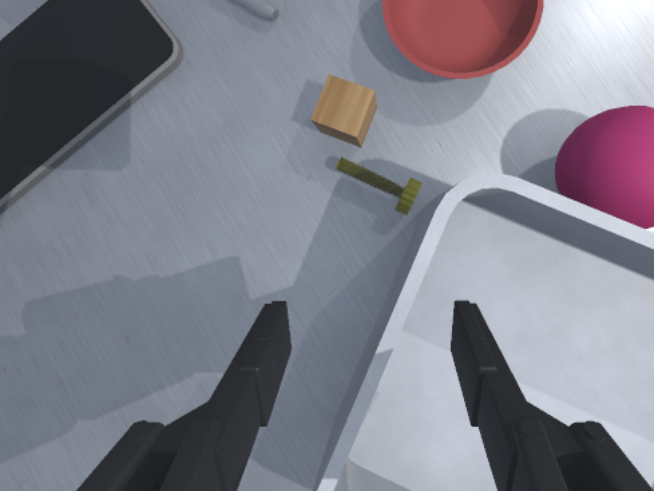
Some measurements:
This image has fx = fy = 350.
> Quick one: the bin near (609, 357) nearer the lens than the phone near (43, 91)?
Yep
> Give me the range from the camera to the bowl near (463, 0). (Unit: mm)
170
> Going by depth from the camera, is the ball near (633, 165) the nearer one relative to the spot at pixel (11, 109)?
Yep
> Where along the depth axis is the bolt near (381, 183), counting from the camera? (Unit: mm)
178
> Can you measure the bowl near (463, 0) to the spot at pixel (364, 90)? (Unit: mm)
80
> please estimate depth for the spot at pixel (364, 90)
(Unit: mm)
165
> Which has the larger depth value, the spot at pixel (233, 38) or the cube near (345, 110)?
spot at pixel (233, 38)
